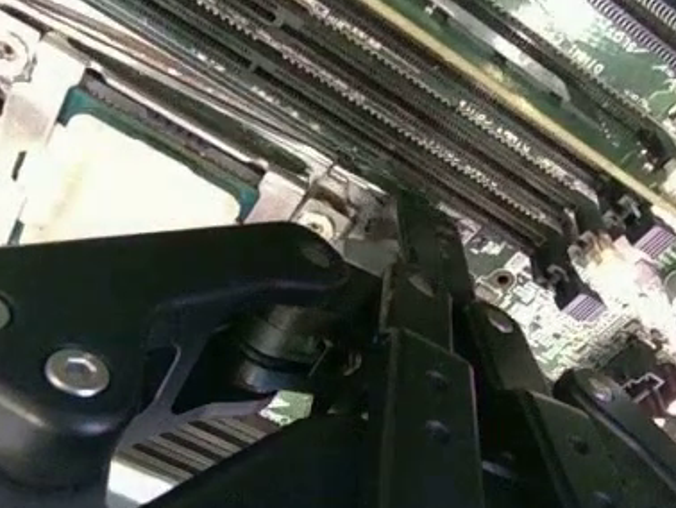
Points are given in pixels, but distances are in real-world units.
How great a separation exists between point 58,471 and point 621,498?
6.3cm

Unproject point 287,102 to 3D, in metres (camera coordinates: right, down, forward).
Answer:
(-0.010, -0.030, 0.143)

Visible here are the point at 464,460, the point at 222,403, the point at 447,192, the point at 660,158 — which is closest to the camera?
the point at 464,460

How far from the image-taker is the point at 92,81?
14.4cm

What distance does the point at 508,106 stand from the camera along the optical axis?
13.9 centimetres

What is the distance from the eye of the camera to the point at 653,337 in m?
0.171

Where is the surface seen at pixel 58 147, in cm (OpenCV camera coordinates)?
(-5.8, -2.2, 14.9)

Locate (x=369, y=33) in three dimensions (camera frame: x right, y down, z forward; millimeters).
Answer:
(6, -41, 134)

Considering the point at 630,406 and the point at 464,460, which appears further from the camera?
the point at 630,406

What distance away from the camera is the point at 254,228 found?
115 mm

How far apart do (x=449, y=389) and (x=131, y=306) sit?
4.1 centimetres

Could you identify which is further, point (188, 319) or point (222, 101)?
point (222, 101)

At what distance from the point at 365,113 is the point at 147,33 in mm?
45

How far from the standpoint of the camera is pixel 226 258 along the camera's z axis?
102mm

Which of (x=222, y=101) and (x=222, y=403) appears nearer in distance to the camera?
(x=222, y=403)

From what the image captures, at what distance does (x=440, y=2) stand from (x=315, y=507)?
3.71 inches

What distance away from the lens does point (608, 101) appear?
5.32 inches

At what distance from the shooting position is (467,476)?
0.252 ft

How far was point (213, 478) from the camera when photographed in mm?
72

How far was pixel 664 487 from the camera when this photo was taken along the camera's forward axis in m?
0.098

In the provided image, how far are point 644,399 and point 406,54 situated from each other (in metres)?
0.105

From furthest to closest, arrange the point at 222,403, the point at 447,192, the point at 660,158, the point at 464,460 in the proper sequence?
the point at 447,192 → the point at 660,158 → the point at 222,403 → the point at 464,460

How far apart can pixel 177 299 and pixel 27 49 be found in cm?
7.9
